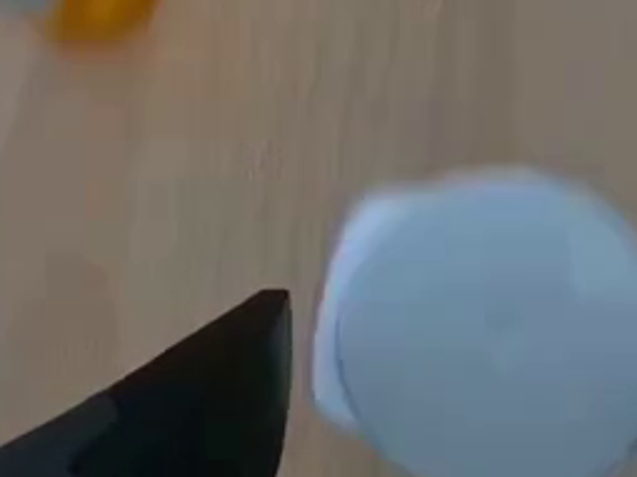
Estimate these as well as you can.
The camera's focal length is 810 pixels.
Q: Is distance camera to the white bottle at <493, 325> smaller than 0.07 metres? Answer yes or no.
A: No.
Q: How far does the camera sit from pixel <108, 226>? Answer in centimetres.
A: Somewhere near 18.9 centimetres.
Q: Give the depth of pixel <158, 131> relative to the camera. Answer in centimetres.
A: Somewhere near 19.0 centimetres.
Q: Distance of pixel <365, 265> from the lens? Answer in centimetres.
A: Maybe 9.6 centimetres.
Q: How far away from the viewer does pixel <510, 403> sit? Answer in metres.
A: Approximately 0.092 metres.
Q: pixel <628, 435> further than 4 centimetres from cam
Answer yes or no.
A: Yes.
